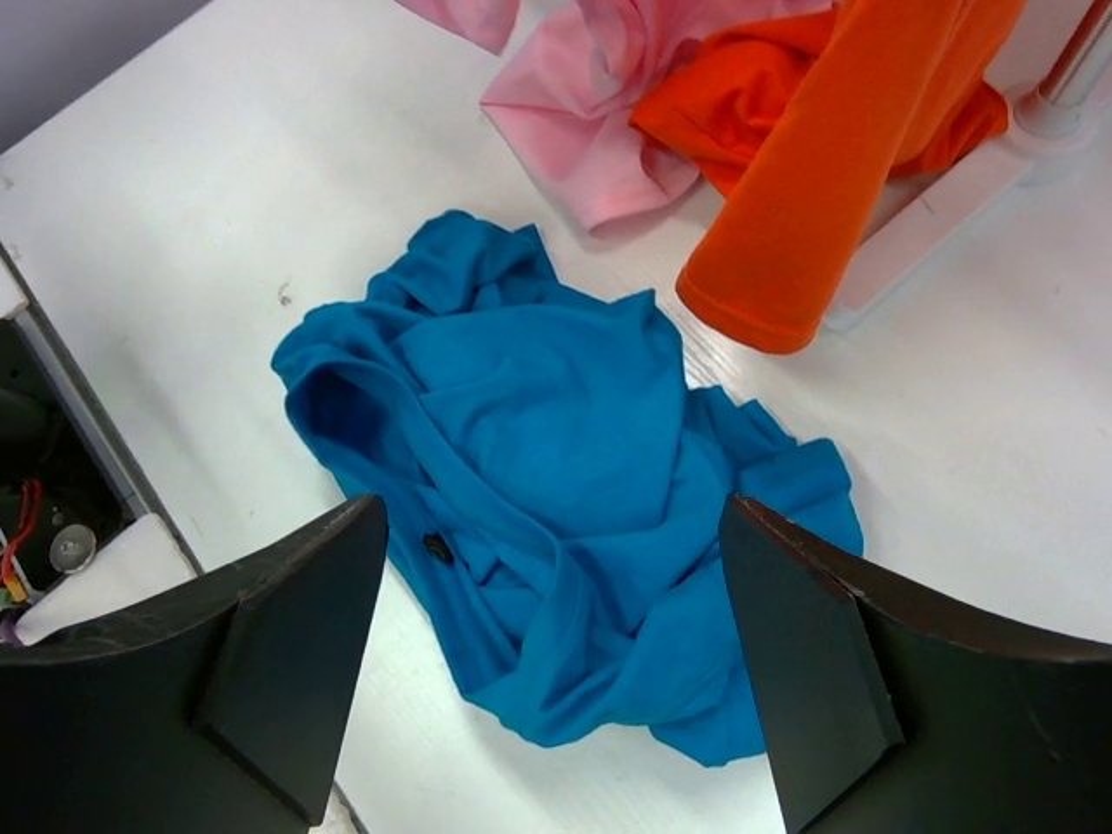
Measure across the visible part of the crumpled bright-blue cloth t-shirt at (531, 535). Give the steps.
True size ≈ 19.1 cm
Edges: (440, 645), (684, 352)
Size in pixels = √((684 - 440)² + (645 - 352)²) = 381 px
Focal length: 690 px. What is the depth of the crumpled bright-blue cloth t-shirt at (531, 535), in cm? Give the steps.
Depth = focal length · true size / size in pixels = 690 · 19.1 / 381 = 34.6 cm
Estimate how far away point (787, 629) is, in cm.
10.4
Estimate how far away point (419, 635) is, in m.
0.377
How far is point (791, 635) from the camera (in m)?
0.102
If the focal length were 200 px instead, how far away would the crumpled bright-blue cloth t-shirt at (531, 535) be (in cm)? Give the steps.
Depth = focal length · true size / size in pixels = 200 · 19.1 / 381 = 10.0 cm
